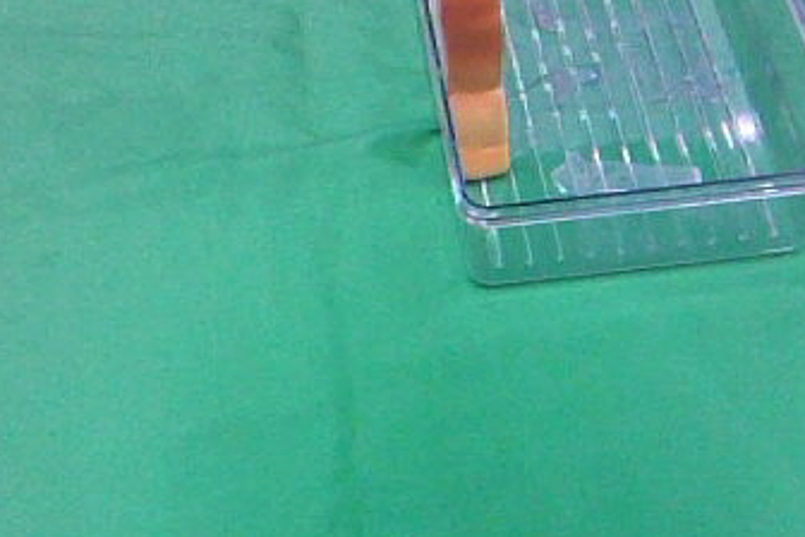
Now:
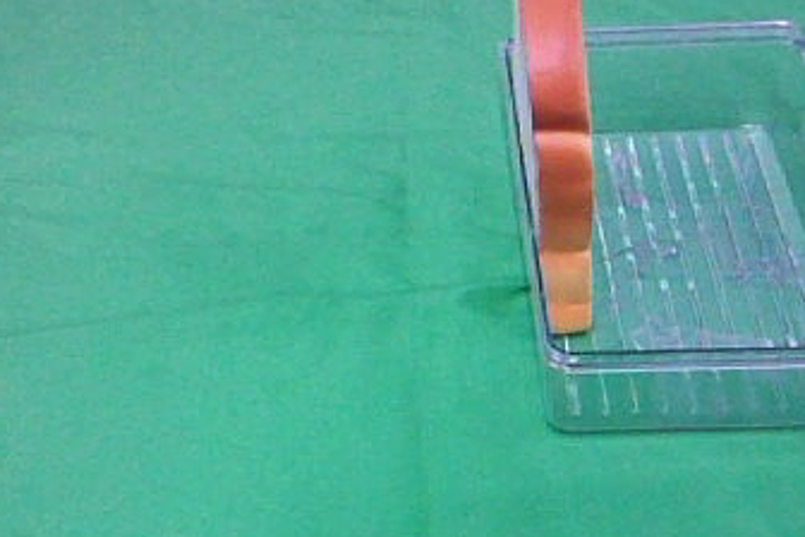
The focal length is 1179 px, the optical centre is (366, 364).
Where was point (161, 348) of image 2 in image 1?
[50, 228]
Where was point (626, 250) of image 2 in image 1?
[542, 79]
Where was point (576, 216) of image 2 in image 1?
[484, 52]
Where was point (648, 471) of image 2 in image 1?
[576, 320]
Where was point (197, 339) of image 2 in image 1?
[88, 214]
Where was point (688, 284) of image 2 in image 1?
[609, 112]
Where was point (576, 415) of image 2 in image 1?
[498, 268]
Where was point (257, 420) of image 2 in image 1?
[162, 300]
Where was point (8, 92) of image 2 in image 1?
out of view
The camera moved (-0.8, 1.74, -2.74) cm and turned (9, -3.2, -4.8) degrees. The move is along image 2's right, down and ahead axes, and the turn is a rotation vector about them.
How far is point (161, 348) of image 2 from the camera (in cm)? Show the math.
Match in image 1: (50, 228)
Lens distortion: small
Corrected for the turn = (50, 228) rotated by (-9, 3.2, 4.8) degrees = (126, 392)
Disparity in y = 392 - 348 = 44 px
Pixels from centre = 392 - 364 = 28 px
Depth = (focal length * move down - pixels from centre * move ahead) / disparity = (1179 * 1.74 - 28 * (-2.74)) / 44 = (2051.46 - (-76.72)) / 44 = 2128.18 / 44 = 48.4 cm
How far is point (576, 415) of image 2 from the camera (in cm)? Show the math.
Match in image 1: (498, 268)
Lens distortion: small
Corrected for the turn = (498, 268) rotated by (-9, 3.2, 4.8) degrees = (565, 468)
Disparity in y = 468 - 415 = 53 px
Pixels from centre = 468 - 364 = 104 px
Depth = (focal length * move down - pixels from centre * move ahead) / disparity = (1179 * 1.74 - 104 * (-2.74)) / 53 = (2051.46 - (-284.96)) / 53 = 2336.42 / 53 = 44.1 cm
